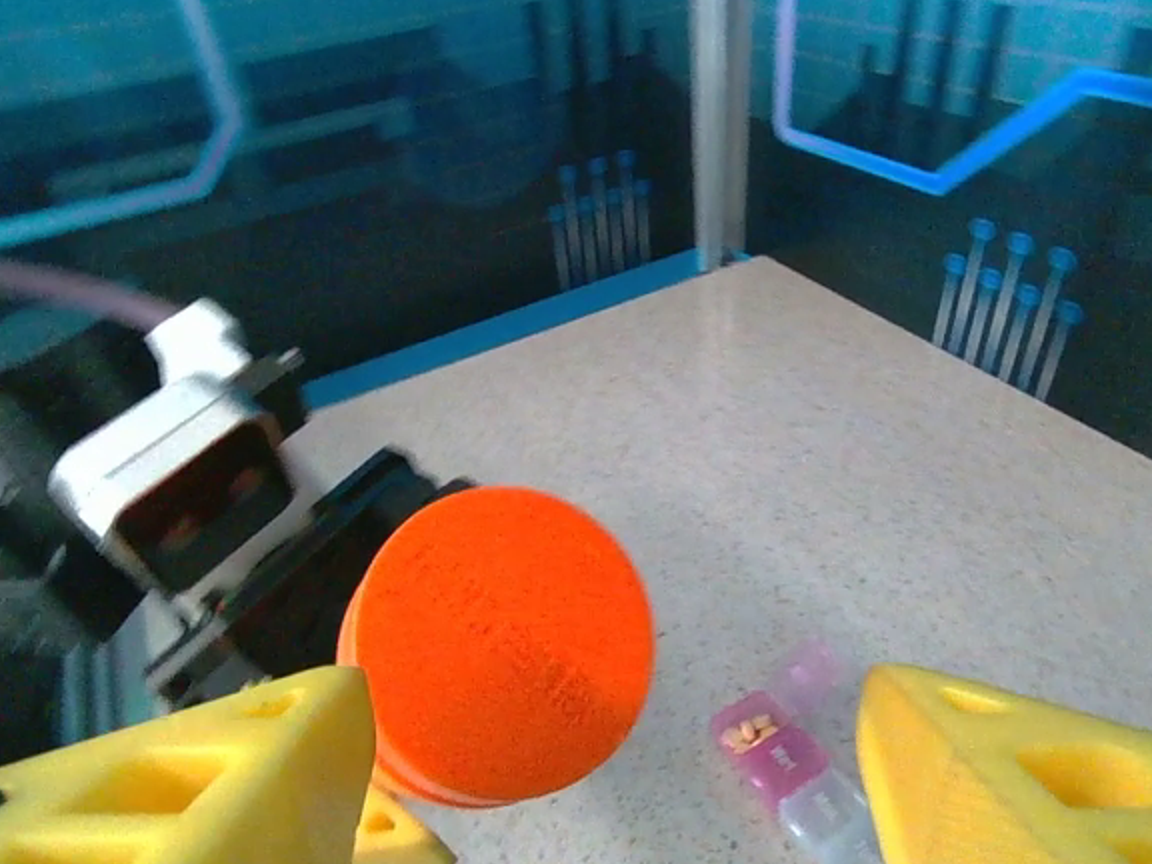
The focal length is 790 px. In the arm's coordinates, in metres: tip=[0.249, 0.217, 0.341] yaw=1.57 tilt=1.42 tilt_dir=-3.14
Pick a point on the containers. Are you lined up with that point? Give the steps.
Containers: at (801, 777)
Going straight down, the gripper lands: below the picture
Error right in the picture ≈ 0.080 m
Error up in the picture ≈ 0.164 m
Picture right, in the arm's axes = (cos(yaw), sin(yaw)) = (cos(1.57), sin(1.57)) = (0.001, 1.000)
Picture up, in the arm's axes = (-sin(yaw), cos(yaw)) = (-1.000, 0.001)
Move = error right × picture right + error up × picture up = 0.080 × (0.001, 1.000) + 0.164 × (-1.000, 0.001) = (-0.164, 0.080) m
New position = tip + move = (0.249, 0.217) + (-0.164, 0.080) = (0.085, 0.297) m
Distance to move = √((-0.164)² + 0.080²) = 0.182 m
Lined up (within 0.02 m)? 0.182 ≥ 0.02, so no
